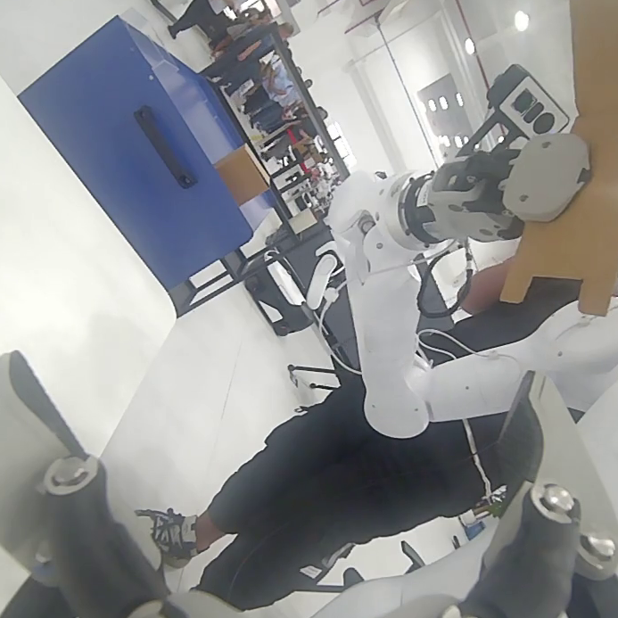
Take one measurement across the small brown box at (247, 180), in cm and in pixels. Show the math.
Actual size: about 9.0 cm
Edge pixels: (231, 153), (257, 196)
Size in pixels = sqrt((257 - 231)^2 + (196 - 153)^2) = 50 px
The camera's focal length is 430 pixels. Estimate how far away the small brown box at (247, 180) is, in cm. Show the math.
Depth = focal length * actual size / size in pixels = 430 * 9.0 / 50 = 77.4 cm
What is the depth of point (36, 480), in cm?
7.7
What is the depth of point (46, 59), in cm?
213.7
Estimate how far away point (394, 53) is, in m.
6.140
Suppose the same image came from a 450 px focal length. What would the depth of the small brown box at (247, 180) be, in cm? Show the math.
Depth = focal length * actual size / size in pixels = 450 * 9.0 / 50 = 81.0 cm
